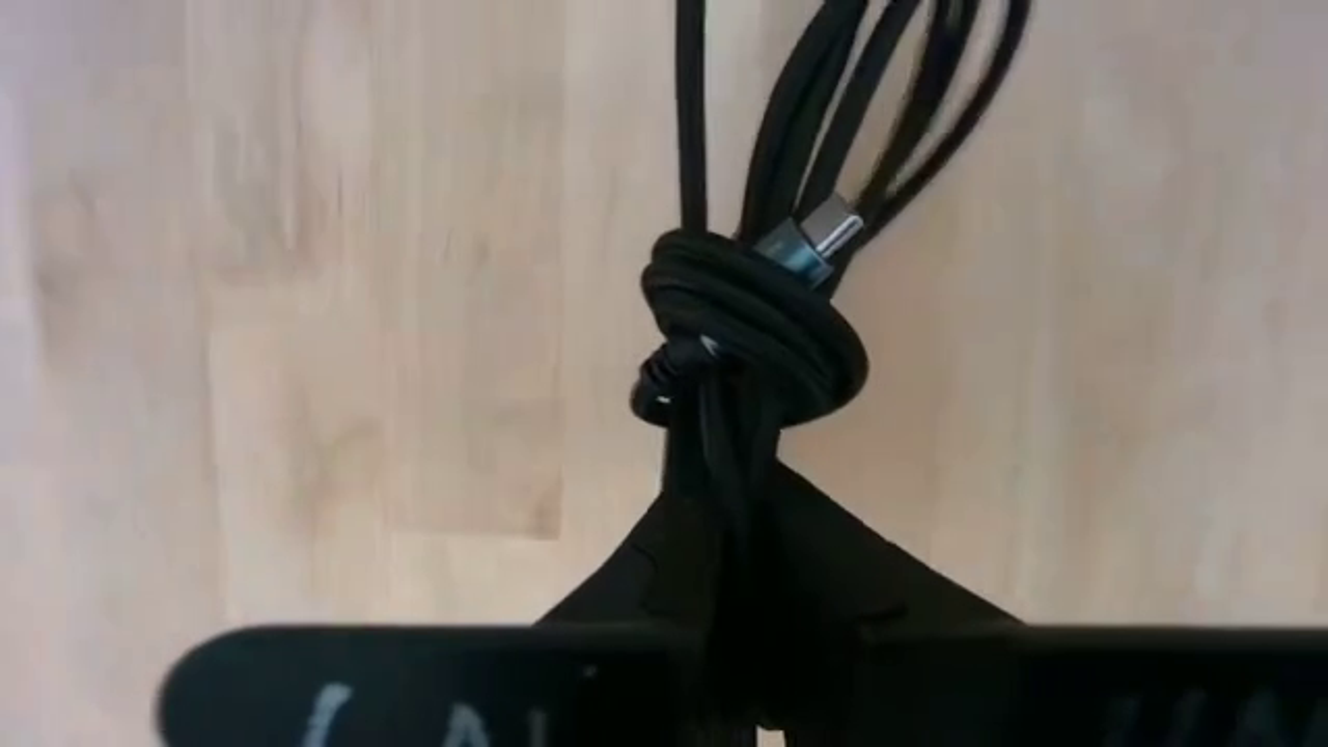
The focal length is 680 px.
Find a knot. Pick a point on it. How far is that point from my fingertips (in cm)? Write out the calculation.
Where the fingertips would meet: pixel (731, 498), depth ≈ 11.0 cm
Knot: pixel (743, 320), depth ≈ 9.7 cm
Ahead = object depth - fingertip depth = 9.7 - 11.0 = -1.3 cm
Right of the fingertips ≈ 0.1 cm
Down from the fingertips ≈ -2.8 cm
Straight-line distance = √(ahead² + right² + down²) = √((-1.3)² + 0.1² + (-2.8)²) = 3.1 cm
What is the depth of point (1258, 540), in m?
0.154
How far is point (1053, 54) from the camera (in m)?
0.144
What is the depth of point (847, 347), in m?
0.099
